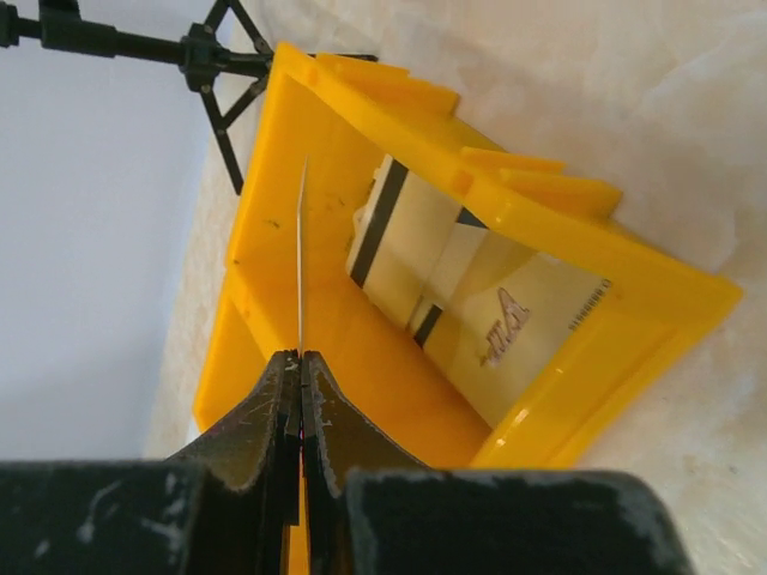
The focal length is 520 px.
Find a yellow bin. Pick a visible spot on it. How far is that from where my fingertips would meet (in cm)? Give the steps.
Where the fingertips would meet: pixel (300, 362), depth ≈ 14.9 cm
Yellow bin: pixel (350, 113), depth ≈ 18.1 cm
Forward = object depth - fingertip depth = 18.1 - 14.9 = 3.2 cm
Right of the fingertips ≈ 1.7 cm
Down from the fingertips ≈ -8.3 cm
Total distance = √(forward² + right² + down²) = √(3.2² + 1.7² + (-8.3)²) = 9.1 cm
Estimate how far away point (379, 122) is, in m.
0.17
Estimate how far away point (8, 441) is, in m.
0.73
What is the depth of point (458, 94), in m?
0.24
